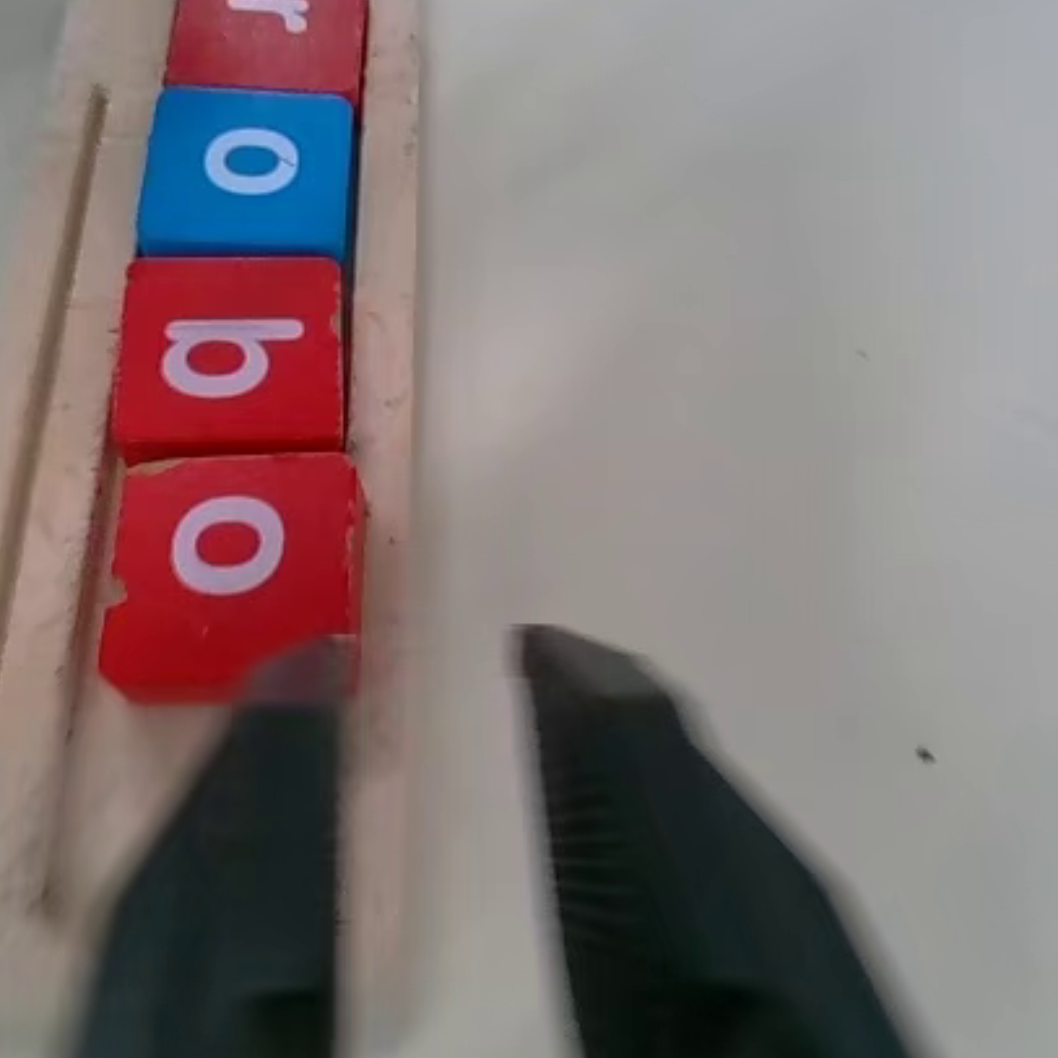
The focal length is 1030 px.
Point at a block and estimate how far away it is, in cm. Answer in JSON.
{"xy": [237, 549], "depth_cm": 12.1}
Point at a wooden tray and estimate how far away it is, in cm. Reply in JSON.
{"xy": [42, 783], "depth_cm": 11.6}
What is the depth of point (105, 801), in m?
0.117
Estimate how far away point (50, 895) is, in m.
0.113
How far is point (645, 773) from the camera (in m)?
0.073
